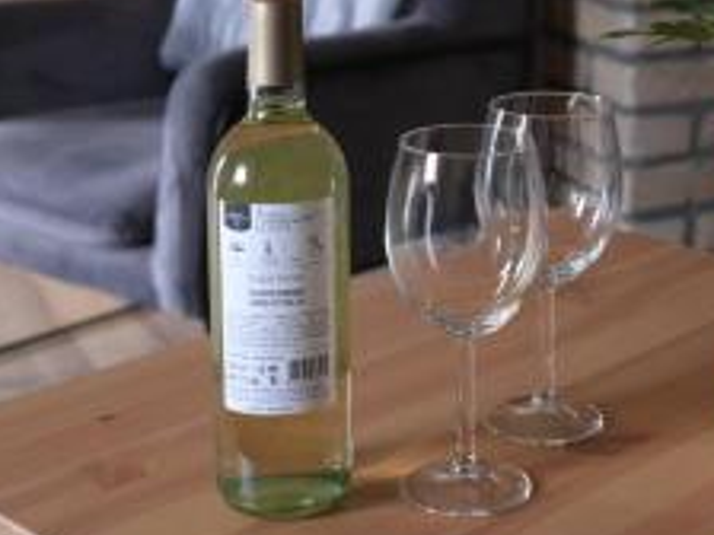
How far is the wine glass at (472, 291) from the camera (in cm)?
90.8
